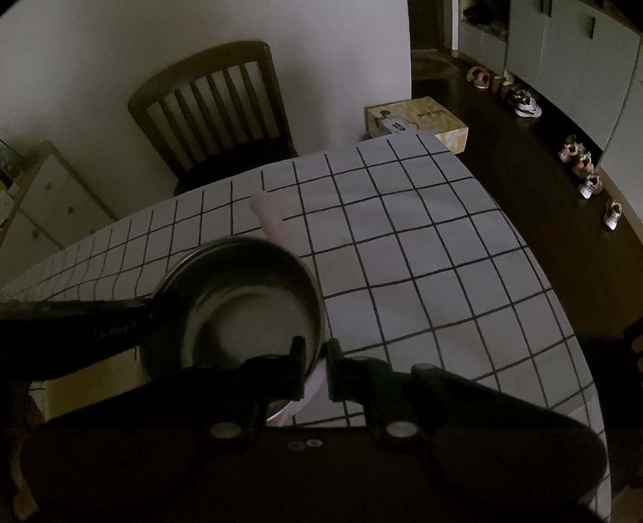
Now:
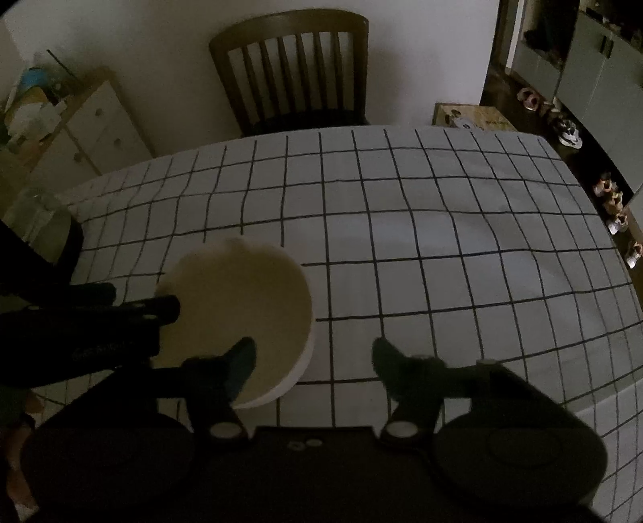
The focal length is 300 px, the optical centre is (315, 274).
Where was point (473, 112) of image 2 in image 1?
[404, 108]
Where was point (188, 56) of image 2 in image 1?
[115, 118]
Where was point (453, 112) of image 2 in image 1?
[382, 112]
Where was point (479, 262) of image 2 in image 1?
hidden
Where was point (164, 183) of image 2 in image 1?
[74, 270]
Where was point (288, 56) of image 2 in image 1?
[204, 98]
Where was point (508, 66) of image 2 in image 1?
[455, 49]
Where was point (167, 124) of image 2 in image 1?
[114, 184]
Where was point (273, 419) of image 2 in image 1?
hidden
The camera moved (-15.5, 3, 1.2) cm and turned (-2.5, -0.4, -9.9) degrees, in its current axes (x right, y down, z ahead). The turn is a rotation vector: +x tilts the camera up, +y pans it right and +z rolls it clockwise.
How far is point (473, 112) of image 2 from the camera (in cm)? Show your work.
In image 1: (404, 108)
Lens distortion: too large to triangulate
Estimated depth ≈ 85.5 cm
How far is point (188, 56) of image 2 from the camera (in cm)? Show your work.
In image 1: (115, 118)
Lens distortion: too large to triangulate
Estimated depth ≈ 68.1 cm
